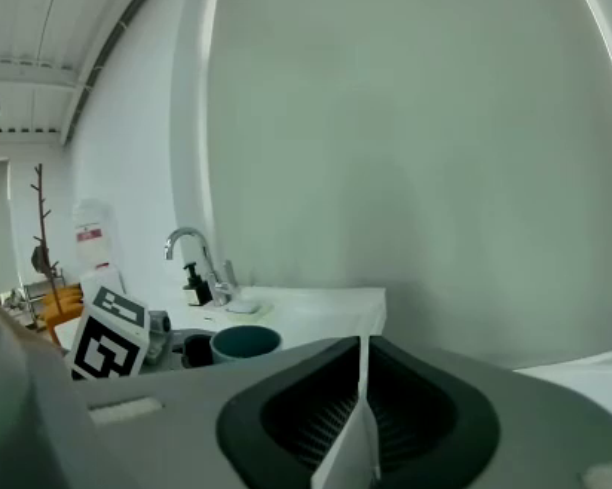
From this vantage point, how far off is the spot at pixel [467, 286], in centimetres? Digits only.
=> 48.5
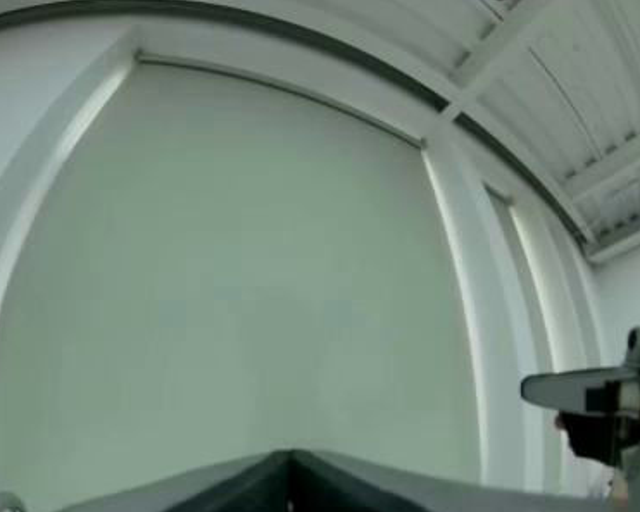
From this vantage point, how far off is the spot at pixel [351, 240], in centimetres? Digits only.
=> 91.1
